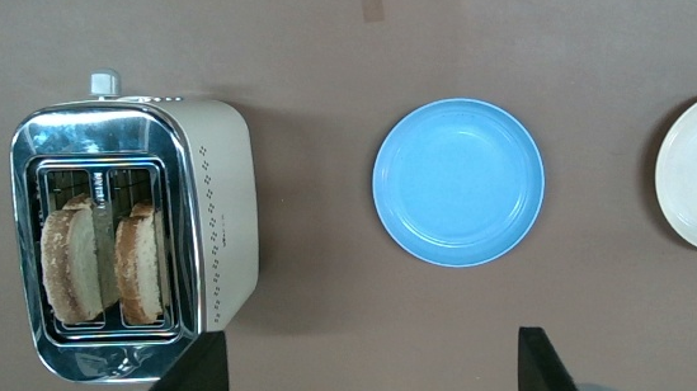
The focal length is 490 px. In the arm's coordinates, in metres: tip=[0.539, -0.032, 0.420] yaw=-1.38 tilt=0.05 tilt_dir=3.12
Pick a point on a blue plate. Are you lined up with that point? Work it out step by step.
Blue plate: at (457, 166)
Spot straight below the gripper: (401, 157)
Gap right in the image ≈ 0.066 m
Gap up in the image ≈ -0.014 m
Image right, in the arm's axes = (cos(yaw), sin(yaw)) = (cos(-1.38), sin(-1.38)) = (0.190, -0.982)
Image up, in the arm's axes = (-sin(yaw), cos(yaw)) = (0.982, 0.190)
Move = gap right · image right + gap up · image up = 0.066 · (0.190, -0.982) + (-0.014) · (0.982, 0.190) = (-0.001, -0.067) m
Target = tip + move = (0.539, -0.032) + (-0.001, -0.067) = (0.538, -0.099) m
Length of the move = √((-0.001)² + (-0.067)²) = 0.067 m
Lined up (within 0.02 m)? 0.067 ≥ 0.02, so no
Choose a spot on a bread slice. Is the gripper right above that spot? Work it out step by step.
Bread slice: at (70, 279)
Spot straight below the gripper: (401, 157)
Gap right in the image ≈ -0.254 m
Gap up in the image ≈ -0.061 m
Image right, in the arm's axes = (cos(yaw), sin(yaw)) = (cos(-1.38), sin(-1.38)) = (0.190, -0.982)
Image up, in the arm's axes = (-sin(yaw), cos(yaw)) = (0.982, 0.190)
Move = gap right · image right + gap up · image up = -0.254 · (0.190, -0.982) + (-0.061) · (0.982, 0.190) = (-0.108, 0.238) m
Target = tip + move = (0.539, -0.032) + (-0.108, 0.238) = (0.431, 0.206) m
Length of the move = √((-0.108)² + 0.238²) = 0.261 m
Lined up (within 0.02 m)? 0.261 ≥ 0.02, so no
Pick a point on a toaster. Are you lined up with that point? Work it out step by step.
Toaster: at (175, 154)
Spot straight below the gripper: (401, 157)
Gap right in the image ≈ -0.184 m
Gap up in the image ≈ 0.030 m
Image right, in the arm's axes = (cos(yaw), sin(yaw)) = (cos(-1.38), sin(-1.38)) = (0.190, -0.982)
Image up, in the arm's axes = (-sin(yaw), cos(yaw)) = (0.982, 0.190)
Move = gap right · image right + gap up · image up = -0.184 · (0.190, -0.982) + 0.030 · (0.982, 0.190) = (-0.005, 0.186) m
Target = tip + move = (0.539, -0.032) + (-0.005, 0.186) = (0.534, 0.154) m
Length of the move = √((-0.005)² + 0.186²) = 0.186 m
Lined up (within 0.02 m)? 0.186 ≥ 0.02, so no
